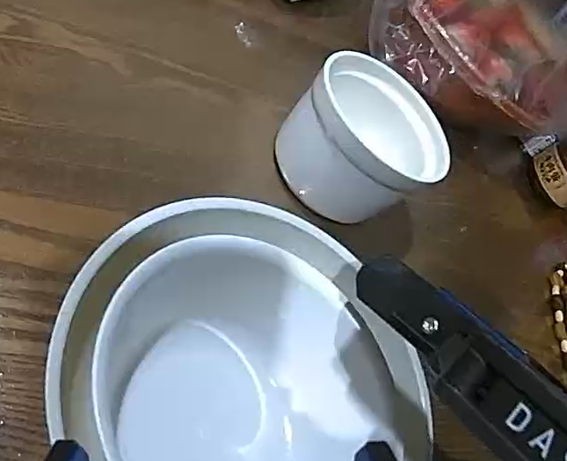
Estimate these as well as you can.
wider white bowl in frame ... yes
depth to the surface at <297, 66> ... 14 in
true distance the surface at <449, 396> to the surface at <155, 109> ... 8 in
